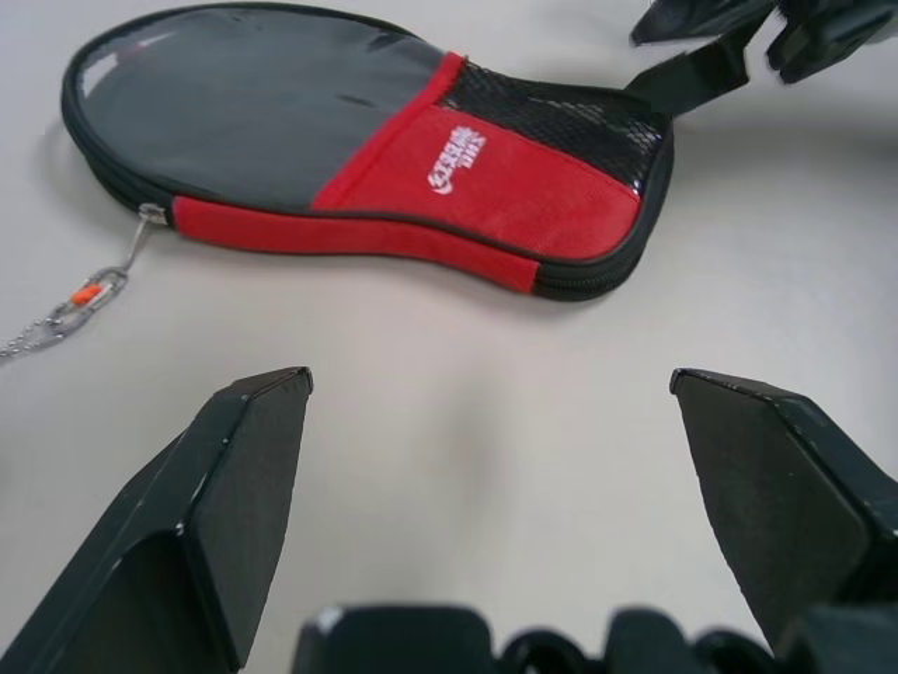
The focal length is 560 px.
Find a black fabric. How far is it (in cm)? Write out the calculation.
Position in the image: (604, 127)
Endpoints: (464, 68), (657, 155)
Span in pixels = √((657 - 464)² + (155 - 68)²) = 212 px
Real span ≈ 10.7 cm
Depth = focal length · real span / span in pixels = 560 · 10.7 / 212 = 28.3 cm
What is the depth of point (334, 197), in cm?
22.7
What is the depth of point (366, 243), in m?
0.227
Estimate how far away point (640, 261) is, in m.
0.243
